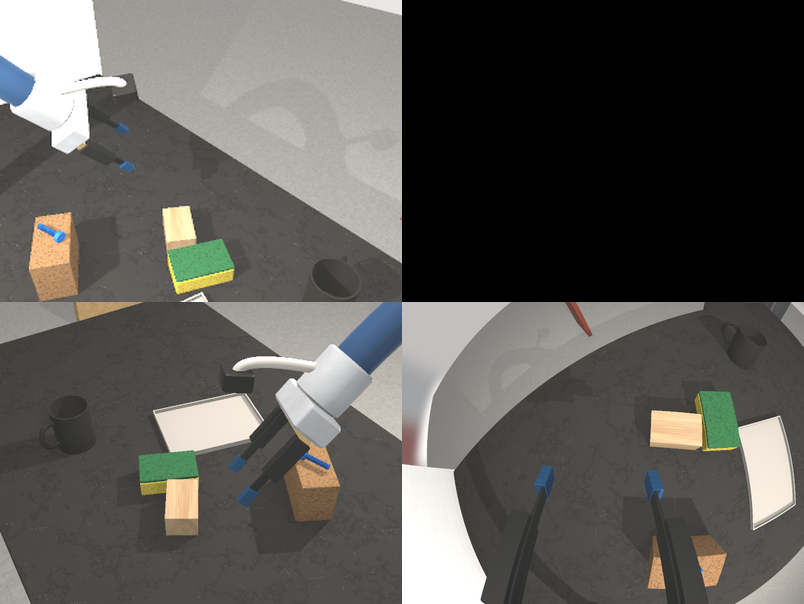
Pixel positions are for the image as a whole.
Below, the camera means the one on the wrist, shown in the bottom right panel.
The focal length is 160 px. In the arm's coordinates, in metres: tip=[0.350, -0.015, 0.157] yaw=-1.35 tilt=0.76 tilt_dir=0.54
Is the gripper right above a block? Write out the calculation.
Block: pixel (676, 430)
Spot straight below the gripper: (625, 474)
Error right in the picture ≈ 0.088 m
Error up in the picture ≈ 0.072 m
Picture right, in the arm's axes = (cos(yaw), sin(yaw)) = (cos(-1.35), sin(-1.35)) = (0.219, -0.976)
Picture up, in the arm's axes = (-sin(yaw), cos(yaw)) = (0.976, 0.219)
Move = error right × picture right + error up × picture up = 0.088 × (0.219, -0.976) + 0.072 × (0.976, 0.219) = (0.090, -0.070) m
Target = tip + move = (0.350, -0.015) + (0.090, -0.070) = (0.440, -0.085) m
Distance to move = √(0.090² + (-0.070)²) = 0.114 m
Lined up (within 0.02 m)? 0.114 ≥ 0.02, so no
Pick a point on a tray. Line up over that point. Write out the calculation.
Tray: pixel (767, 470)
Spot straight below the gripper: (625, 474)
Error right in the picture ≈ 0.313 m
Error up in the picture ≈ 0.005 m
Picture right, in the arm's axes = (cos(yaw), sin(yaw)) = (cos(-1.35), sin(-1.35)) = (0.219, -0.976)
Picture up, in the arm's axes = (-sin(yaw), cos(yaw)) = (0.976, 0.219)
Move = error right × picture right + error up × picture up = 0.313 × (0.219, -0.976) + 0.005 × (0.976, 0.219) = (0.073, -0.304) m
Target = tip + move = (0.350, -0.015) + (0.073, -0.304) = (0.423, -0.319) m
Distance to move = √(0.073² + (-0.304)²) = 0.313 m
Lined up before moving (within 0.02 m)? 0.313 ≥ 0.02, so no
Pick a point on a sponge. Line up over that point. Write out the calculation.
Sponge: pixel (717, 420)
Spot straight below the gripper: (625, 474)
Error right in the picture ≈ 0.169 m
Error up in the picture ≈ 0.091 m
Picture right, in the arm's axes = (cos(yaw), sin(yaw)) = (cos(-1.35), sin(-1.35)) = (0.219, -0.976)
Picture up, in the arm's axes = (-sin(yaw), cos(yaw)) = (0.976, 0.219)
Move = error right × picture right + error up × picture up = 0.169 × (0.219, -0.976) + 0.091 × (0.976, 0.219) = (0.126, -0.145) m
Target = tip + move = (0.350, -0.015) + (0.126, -0.145) = (0.476, -0.160) m
Distance to move = √(0.126² + (-0.145)²) = 0.192 m
Lined up before moving (within 0.02 m)? 0.192 ≥ 0.02, so no
